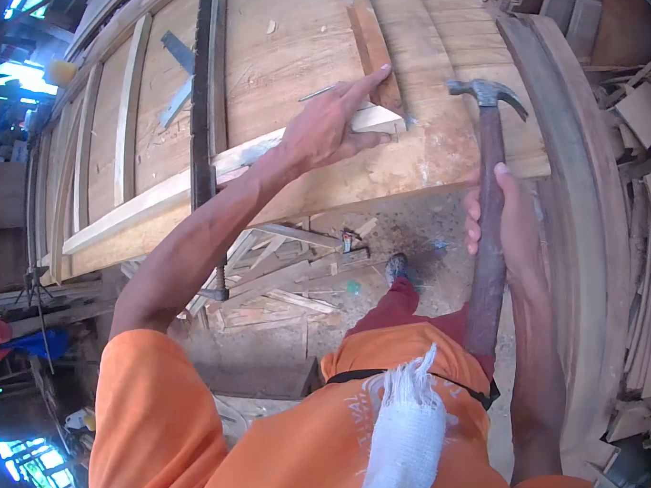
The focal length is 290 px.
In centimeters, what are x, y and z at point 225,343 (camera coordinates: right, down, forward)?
(-68.0, 67.2, 183.6)

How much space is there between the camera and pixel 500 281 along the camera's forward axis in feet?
0.919

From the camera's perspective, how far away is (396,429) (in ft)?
0.500

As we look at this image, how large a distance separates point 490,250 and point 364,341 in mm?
288

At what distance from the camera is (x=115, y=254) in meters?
0.621

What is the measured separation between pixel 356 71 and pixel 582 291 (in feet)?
3.973

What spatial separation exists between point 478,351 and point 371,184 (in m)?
0.257

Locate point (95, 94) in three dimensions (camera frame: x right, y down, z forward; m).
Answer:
(-0.794, -0.528, 0.676)

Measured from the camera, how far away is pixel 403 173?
1.253 ft

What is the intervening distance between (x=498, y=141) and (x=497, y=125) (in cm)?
2.0

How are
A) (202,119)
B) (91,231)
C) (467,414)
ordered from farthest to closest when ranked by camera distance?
(91,231)
(202,119)
(467,414)

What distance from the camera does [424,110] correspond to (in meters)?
0.368

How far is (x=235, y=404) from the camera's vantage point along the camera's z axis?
1.274m

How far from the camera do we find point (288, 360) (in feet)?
5.405

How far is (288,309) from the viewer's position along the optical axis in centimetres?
167.1

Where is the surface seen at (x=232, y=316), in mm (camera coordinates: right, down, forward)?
(-605, 469, 1802)

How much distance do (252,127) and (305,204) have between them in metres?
0.167

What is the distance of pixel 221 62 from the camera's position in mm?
468

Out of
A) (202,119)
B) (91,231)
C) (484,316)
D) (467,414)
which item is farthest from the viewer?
(91,231)

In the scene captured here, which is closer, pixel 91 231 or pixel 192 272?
pixel 192 272

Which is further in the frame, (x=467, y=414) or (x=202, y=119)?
(x=202, y=119)

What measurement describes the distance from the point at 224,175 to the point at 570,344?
1.461 meters

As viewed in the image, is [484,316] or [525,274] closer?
[525,274]
